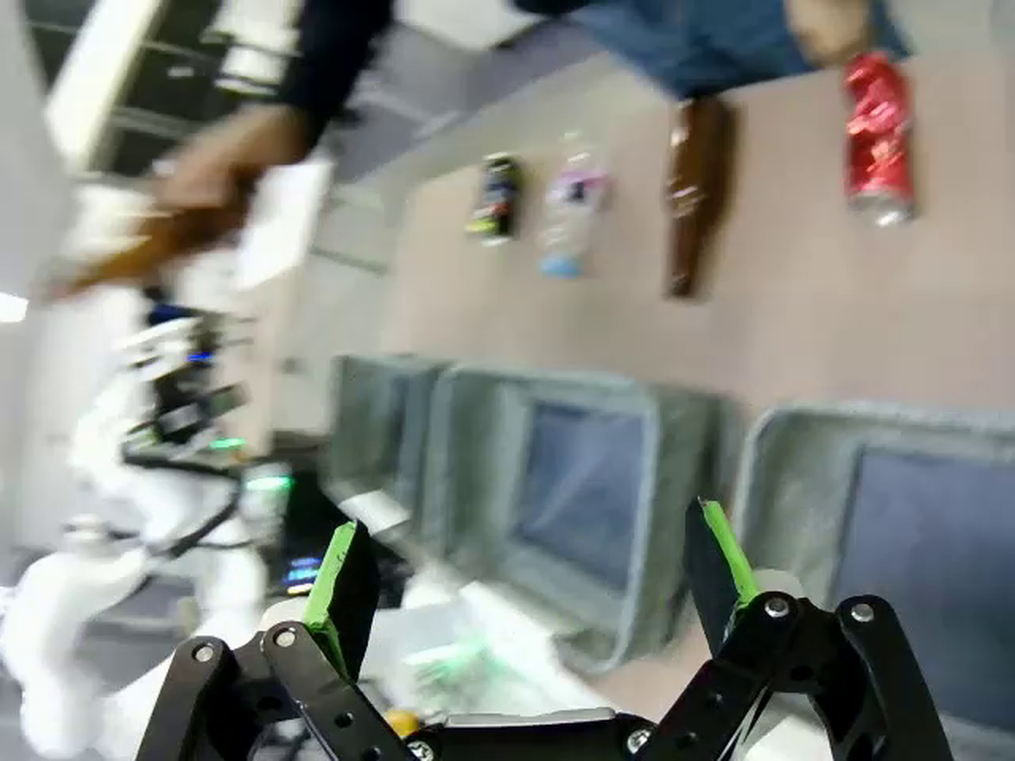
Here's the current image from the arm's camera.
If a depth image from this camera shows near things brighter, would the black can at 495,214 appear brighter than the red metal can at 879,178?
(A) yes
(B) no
(B) no
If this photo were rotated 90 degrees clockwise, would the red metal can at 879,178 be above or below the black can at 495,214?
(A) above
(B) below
(B) below
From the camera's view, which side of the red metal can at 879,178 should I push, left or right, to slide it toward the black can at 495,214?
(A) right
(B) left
(A) right
